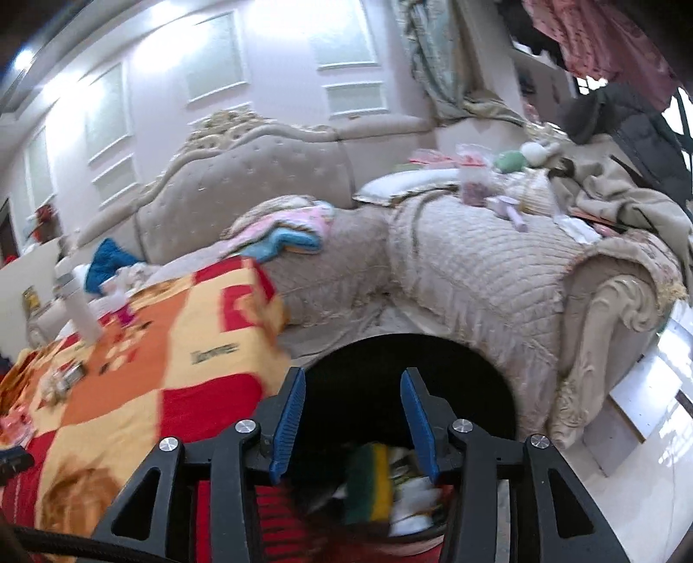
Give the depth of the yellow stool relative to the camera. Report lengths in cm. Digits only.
no yellow stool visible
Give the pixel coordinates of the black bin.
<476, 367>
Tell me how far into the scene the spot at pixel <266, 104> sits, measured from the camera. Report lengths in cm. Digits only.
142.3
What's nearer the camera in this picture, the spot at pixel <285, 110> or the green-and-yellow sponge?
green-and-yellow sponge
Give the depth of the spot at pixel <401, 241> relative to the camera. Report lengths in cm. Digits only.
108.9
